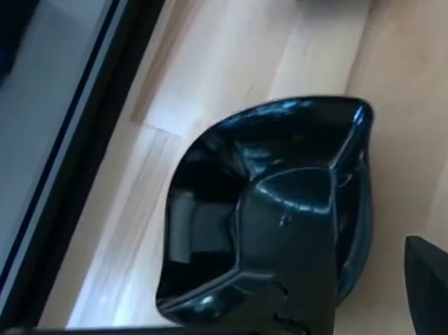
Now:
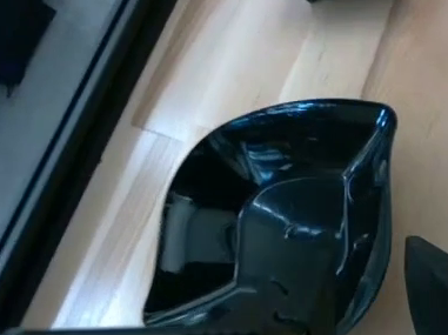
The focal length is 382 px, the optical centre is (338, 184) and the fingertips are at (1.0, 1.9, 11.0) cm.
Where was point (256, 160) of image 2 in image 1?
[250, 156]
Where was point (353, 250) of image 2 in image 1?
[339, 234]
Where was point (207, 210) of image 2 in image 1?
[207, 205]
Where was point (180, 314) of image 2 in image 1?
[189, 299]
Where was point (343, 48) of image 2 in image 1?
[327, 42]
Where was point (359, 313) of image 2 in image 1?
[344, 293]
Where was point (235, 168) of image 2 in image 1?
[231, 164]
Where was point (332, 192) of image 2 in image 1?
[319, 181]
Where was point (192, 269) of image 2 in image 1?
[197, 258]
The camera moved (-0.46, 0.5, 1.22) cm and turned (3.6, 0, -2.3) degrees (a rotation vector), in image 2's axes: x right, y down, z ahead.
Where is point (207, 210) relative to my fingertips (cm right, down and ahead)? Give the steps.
Same point in image 1: (207, 205)
Lens distortion: small, but there's too little parallax to triangulate reliably
Depth: about 14.8 cm
Right of the camera = (x - centre x) * depth / focal length = (207 - 338) * 14.8 / 382 = -5.1 cm
Down from the camera = (y - centre y) * depth / focal length = (210 - 184) * 14.8 / 382 = 1.0 cm
From the fingertips = (right, down, depth) - fingertips = (-5.1, 1.0, 14.8) - (1.0, 1.9, 11.0) = (-6.1, -0.9, 3.8) cm
Between the fingers? no
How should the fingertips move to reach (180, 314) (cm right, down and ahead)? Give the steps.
Same point in image 1: (189, 299)
Lens distortion: small
Without the rotation = (189, 299) rotated by (-3.6, 0, 2.3) degrees = (181, 319)
Disparity in y = 319 - 314 = 5 px, too small to triangulate
Depth: about 13.3 cm
Right of the camera = (x - centre x) * depth / focal length = (180 - 338) * 13.3 / 382 = -5.5 cm
Down from the camera = (y - centre y) * depth / focal length = (314 - 184) * 13.3 / 382 = 4.5 cm
From the fingertips = (right, down, depth) - fingertips = (-5.5, 4.5, 13.3) - (1.0, 1.9, 11.0) = (-6.5, 2.6, 2.3) cm
Between the fingers? no
